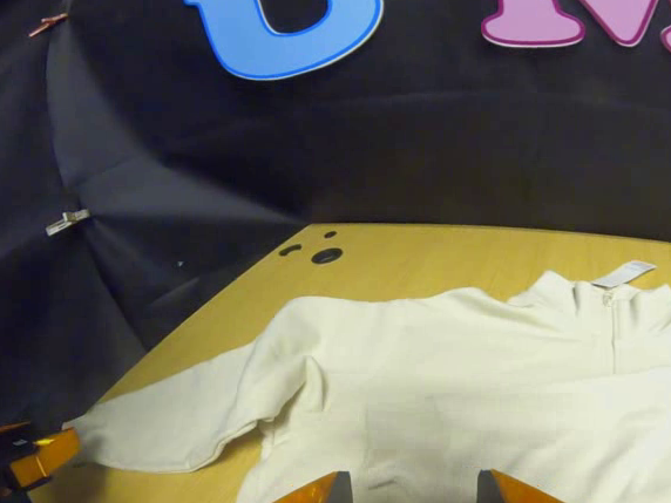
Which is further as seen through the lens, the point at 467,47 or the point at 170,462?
the point at 467,47

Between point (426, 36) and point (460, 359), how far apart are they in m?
0.435

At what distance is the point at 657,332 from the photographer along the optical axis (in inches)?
10.46

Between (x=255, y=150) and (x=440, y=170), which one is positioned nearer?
(x=440, y=170)

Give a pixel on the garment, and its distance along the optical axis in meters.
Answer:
(547, 414), 0.234 meters

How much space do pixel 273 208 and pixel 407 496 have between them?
63.5 centimetres

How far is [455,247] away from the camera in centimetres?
55.9

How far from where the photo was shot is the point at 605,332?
0.972ft

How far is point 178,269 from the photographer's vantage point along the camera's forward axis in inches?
29.95

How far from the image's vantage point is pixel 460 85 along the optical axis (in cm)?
42.7

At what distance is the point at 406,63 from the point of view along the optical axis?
0.436 meters

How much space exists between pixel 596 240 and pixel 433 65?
0.377 meters

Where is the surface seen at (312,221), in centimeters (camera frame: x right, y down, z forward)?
(-4.6, -6.9, 74.4)

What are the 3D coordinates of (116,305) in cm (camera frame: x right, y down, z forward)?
(-56.0, 12.1, 83.2)

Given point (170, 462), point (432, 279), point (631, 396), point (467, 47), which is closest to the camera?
point (631, 396)

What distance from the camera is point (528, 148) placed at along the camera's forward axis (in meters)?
0.445

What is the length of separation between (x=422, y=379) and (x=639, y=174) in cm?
42.3

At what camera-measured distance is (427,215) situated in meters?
0.617
